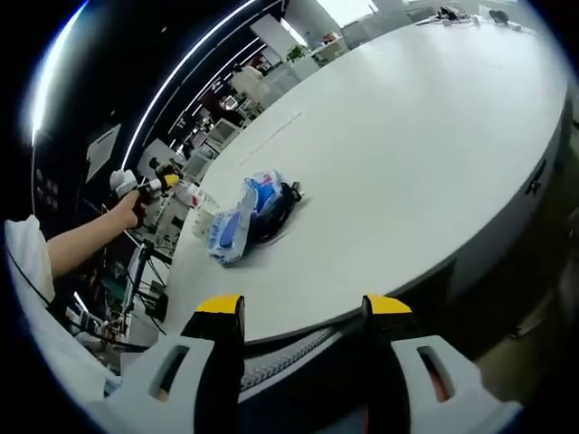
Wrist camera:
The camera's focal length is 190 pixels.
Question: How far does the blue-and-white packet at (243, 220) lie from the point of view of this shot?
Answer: 271mm.

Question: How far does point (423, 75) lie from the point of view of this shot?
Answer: 263mm.

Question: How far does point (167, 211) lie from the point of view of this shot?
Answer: 4000mm.

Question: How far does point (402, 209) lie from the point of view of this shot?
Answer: 177mm.

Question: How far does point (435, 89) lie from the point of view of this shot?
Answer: 222mm.

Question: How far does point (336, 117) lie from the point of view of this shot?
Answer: 385mm.

